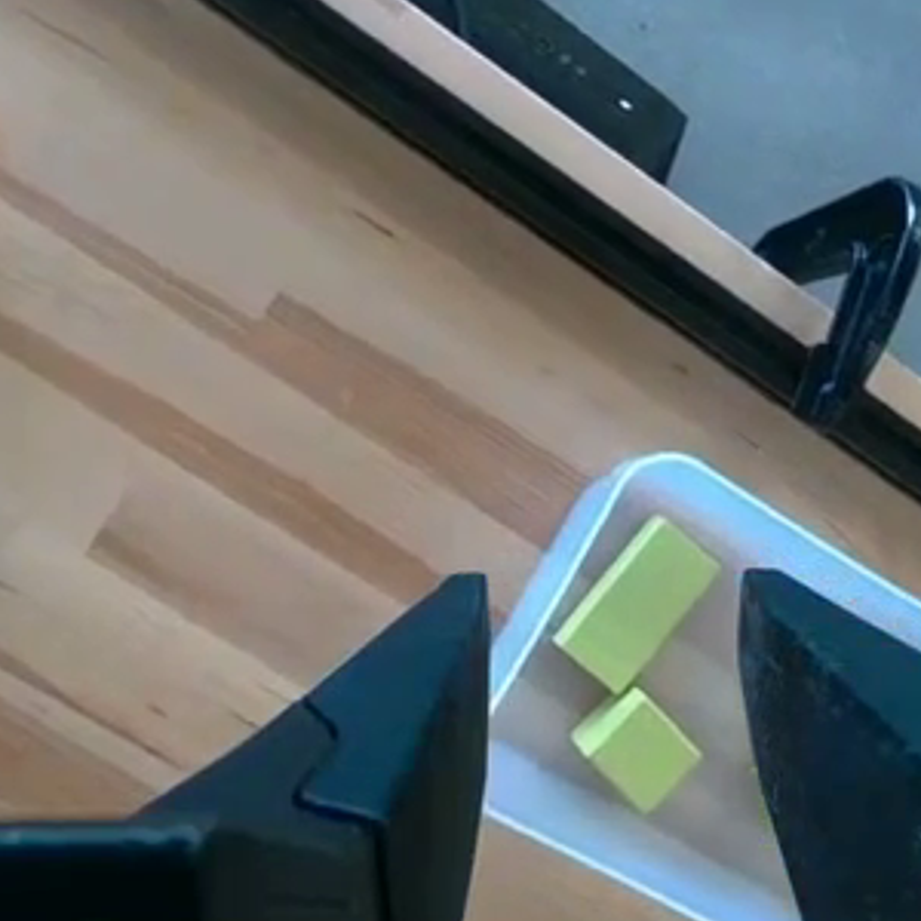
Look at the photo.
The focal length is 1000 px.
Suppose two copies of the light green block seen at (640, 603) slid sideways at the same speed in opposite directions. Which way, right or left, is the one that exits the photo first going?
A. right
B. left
A.

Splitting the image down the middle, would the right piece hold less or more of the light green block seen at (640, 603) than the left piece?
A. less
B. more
B.

